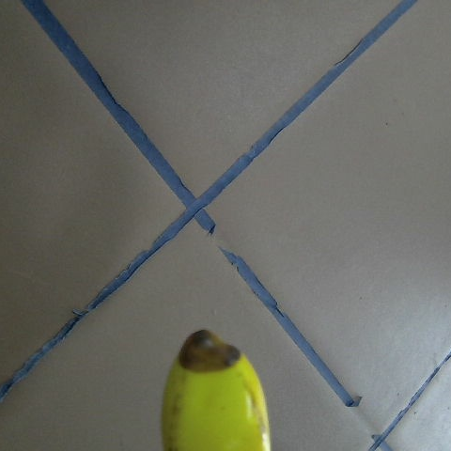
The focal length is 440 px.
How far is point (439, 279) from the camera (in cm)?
48.9
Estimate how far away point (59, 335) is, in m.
0.301
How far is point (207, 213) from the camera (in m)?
0.330
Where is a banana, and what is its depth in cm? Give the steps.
Position in the image: (213, 401)
Opposite edges: (164, 390), (262, 390)
Span in pixels = 262 - 164 = 98 px
Real span ≈ 3.1 cm
Depth = focal length * real span / span in pixels = 440 * 3.1 / 98 = 13.9 cm
